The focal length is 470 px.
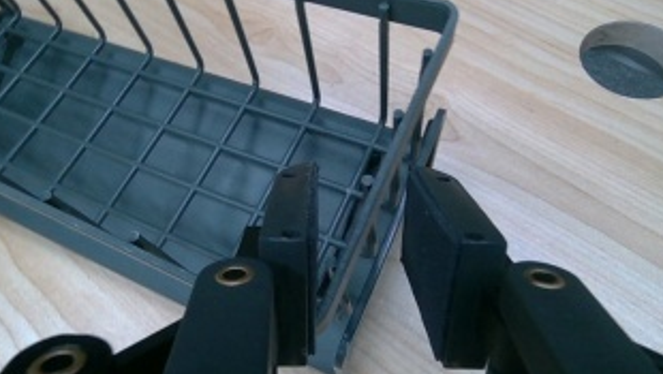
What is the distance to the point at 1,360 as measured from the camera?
0.196m

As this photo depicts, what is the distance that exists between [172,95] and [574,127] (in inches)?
7.62

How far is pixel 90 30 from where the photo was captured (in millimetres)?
283

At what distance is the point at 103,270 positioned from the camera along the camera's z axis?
0.687ft

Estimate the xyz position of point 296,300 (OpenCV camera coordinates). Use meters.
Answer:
(-0.006, 0.019, 0.078)

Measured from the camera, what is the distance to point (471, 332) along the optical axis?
3.20 inches

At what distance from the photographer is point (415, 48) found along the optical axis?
9.80 inches

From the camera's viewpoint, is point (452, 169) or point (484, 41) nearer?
point (452, 169)

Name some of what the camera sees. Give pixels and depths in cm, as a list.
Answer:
- rack (150, 146): 21.4 cm

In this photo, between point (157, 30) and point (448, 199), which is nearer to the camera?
point (448, 199)

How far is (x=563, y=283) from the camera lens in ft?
0.234

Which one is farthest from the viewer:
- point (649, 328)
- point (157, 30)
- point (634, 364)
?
point (157, 30)

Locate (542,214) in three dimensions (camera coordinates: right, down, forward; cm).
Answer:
(9.0, 1.2, 20.0)

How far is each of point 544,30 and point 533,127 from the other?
0.202 ft

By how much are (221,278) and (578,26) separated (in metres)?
0.247

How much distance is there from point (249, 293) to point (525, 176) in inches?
6.84

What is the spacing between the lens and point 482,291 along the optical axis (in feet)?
0.258

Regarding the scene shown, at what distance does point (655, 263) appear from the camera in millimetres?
186
